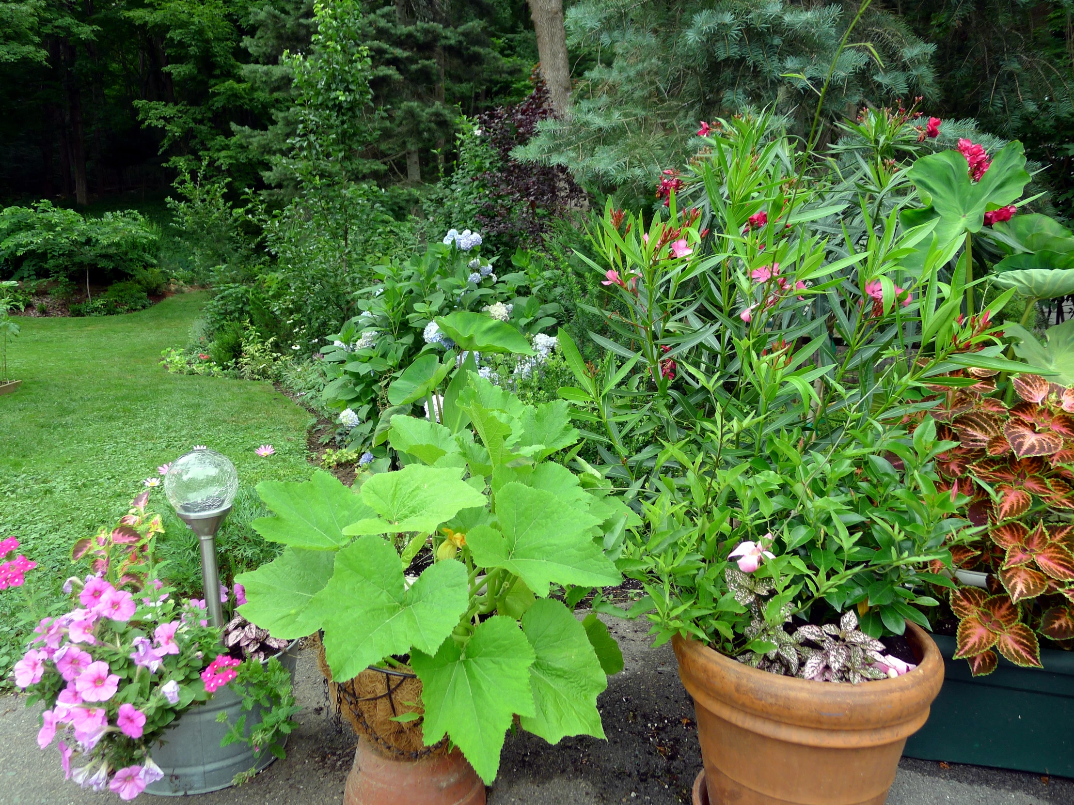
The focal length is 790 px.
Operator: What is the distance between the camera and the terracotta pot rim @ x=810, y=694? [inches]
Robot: 40.9 in.
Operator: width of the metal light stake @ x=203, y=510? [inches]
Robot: 3.6 in.
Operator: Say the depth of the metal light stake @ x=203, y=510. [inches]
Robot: 52.3 in.
